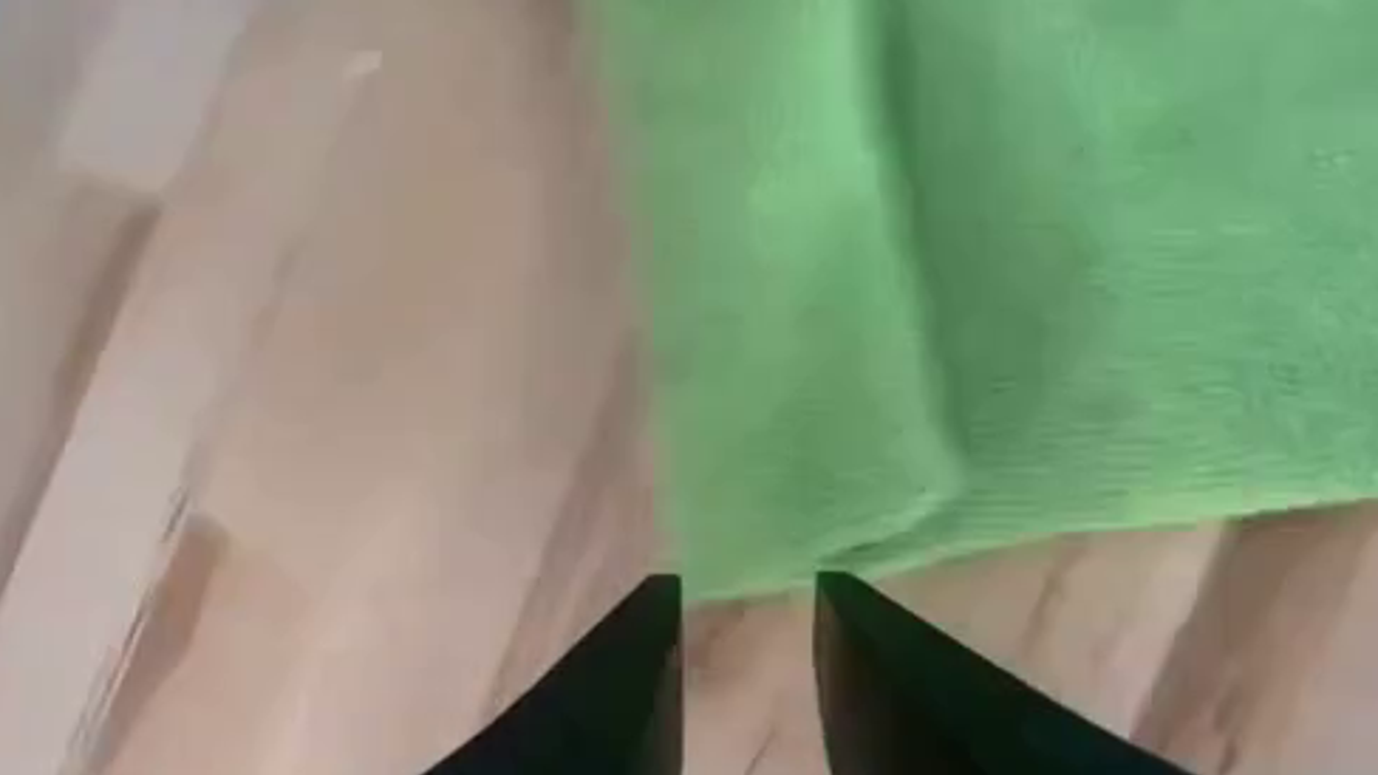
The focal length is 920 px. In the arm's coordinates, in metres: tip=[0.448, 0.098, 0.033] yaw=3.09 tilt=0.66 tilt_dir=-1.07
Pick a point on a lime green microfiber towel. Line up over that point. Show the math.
Lime green microfiber towel: at (1096, 202)
Where the gripper would land: (824, 616)
Gap right in the image: about 0.044 m
Gap up in the image: about 0.060 m
Image right, in the arm's axes = (cos(yaw), sin(yaw)) = (cos(3.09), sin(3.09)) = (-0.999, 0.052)
Image up, in the arm's axes = (-sin(yaw), cos(yaw)) = (-0.052, -0.999)
Move = gap right * image right + gap up * image up = 0.044 * (-0.999, 0.052) + 0.060 * (-0.052, -0.999) = (-0.047, -0.058) m
New position = tip + move = (0.448, 0.098) + (-0.047, -0.058) = (0.401, 0.040) m
Length of the move = sqrt((-0.047)^2 + (-0.058)^2) = 0.075 m
Lined up to begin with (within 0.02 m)? 0.075 >= 0.02, so no
